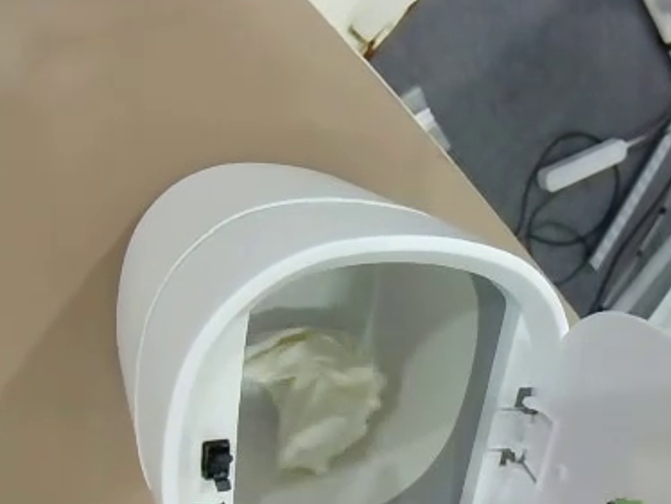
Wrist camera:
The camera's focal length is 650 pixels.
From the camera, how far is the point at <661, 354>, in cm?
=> 14.3 centimeters
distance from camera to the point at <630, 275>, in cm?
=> 163.2 centimeters
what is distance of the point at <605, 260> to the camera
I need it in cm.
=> 158.6 centimeters
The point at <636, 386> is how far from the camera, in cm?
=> 15.2 centimeters
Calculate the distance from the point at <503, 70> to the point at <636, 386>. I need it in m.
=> 1.296 meters
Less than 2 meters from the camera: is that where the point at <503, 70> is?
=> yes
